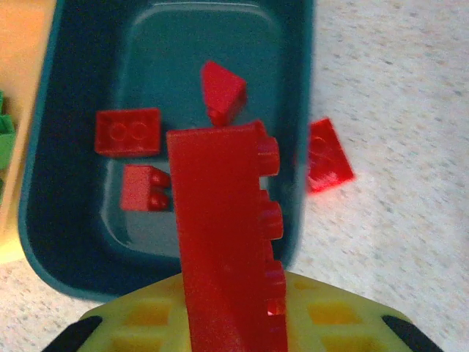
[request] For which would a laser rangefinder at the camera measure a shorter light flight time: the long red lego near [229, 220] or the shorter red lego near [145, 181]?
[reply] the long red lego
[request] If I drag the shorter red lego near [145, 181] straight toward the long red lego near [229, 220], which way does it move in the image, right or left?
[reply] right
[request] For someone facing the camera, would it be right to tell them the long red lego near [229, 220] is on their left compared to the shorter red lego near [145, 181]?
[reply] yes
